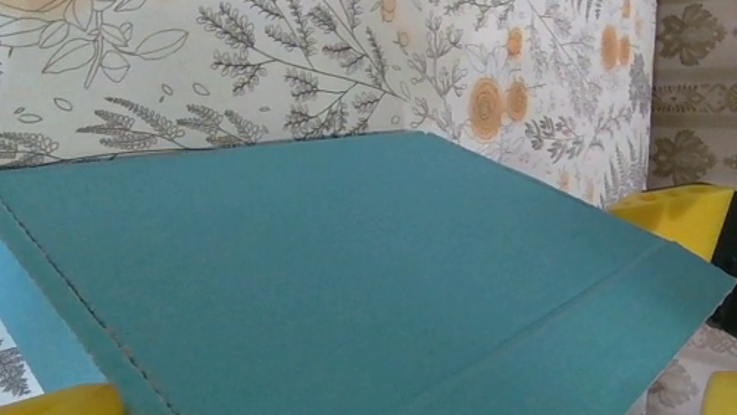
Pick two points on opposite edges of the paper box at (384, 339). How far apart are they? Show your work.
Physical size ≈ 16.9 cm
Edge pixels: (15, 339), (687, 339)
Size in pixels = 687 − 15 = 672 px
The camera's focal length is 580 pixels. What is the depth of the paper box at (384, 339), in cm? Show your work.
Depth = focal length × physical size ÷ size in pixels = 580 × 16.9 ÷ 672 = 14.6 cm
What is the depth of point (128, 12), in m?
0.187
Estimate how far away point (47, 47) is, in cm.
17.0
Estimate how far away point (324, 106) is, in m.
0.258
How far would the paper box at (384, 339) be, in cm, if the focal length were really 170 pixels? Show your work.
Depth = focal length × physical size ÷ size in pixels = 170 × 16.9 ÷ 672 = 4.3 cm
